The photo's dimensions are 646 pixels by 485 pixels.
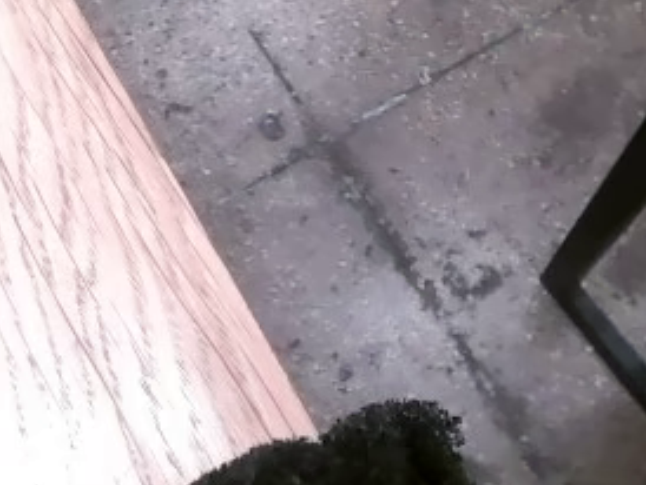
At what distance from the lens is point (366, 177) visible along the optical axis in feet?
1.48

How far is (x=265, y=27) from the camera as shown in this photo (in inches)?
18.78

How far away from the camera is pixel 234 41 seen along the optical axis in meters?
0.47

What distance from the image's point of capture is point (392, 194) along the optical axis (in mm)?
449

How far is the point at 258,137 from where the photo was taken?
0.45 meters

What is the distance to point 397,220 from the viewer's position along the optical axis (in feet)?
1.46

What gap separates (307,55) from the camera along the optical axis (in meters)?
0.47
